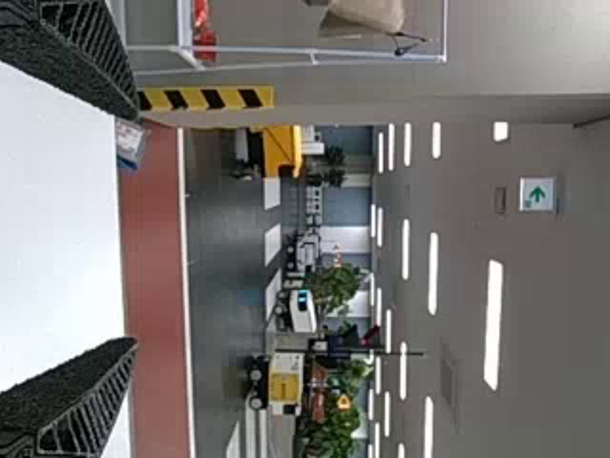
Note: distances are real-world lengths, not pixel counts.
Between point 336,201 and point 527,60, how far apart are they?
31.906 feet

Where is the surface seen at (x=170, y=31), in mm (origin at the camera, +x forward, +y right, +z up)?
(2002, -657, 965)

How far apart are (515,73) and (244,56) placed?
1.283 m

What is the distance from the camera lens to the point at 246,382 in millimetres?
5335

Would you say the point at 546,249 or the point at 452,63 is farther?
the point at 546,249

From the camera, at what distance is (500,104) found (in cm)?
211.4

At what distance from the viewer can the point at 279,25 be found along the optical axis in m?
1.987

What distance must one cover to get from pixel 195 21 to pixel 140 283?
4.819 ft

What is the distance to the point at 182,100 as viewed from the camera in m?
2.074

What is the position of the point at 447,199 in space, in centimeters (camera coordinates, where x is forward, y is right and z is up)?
(585.1, 201.5, 41.9)

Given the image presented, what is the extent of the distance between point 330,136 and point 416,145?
12.956 ft

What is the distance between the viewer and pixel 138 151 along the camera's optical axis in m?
2.034

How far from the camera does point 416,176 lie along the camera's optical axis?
7.931 meters

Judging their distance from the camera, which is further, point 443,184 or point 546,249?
point 443,184

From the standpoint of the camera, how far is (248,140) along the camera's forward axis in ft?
15.368

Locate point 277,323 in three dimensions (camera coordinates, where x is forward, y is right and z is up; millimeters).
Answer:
(7512, -501, -1716)

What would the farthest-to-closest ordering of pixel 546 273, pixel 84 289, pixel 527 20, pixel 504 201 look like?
pixel 504 201 → pixel 546 273 → pixel 527 20 → pixel 84 289

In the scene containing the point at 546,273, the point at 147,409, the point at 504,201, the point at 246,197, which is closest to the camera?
the point at 147,409

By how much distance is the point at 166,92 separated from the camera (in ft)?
6.735

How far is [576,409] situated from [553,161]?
67.24 inches

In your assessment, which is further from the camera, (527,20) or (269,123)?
(269,123)

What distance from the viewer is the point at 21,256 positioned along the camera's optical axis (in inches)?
15.07

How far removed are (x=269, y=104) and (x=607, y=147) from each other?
78.22 inches
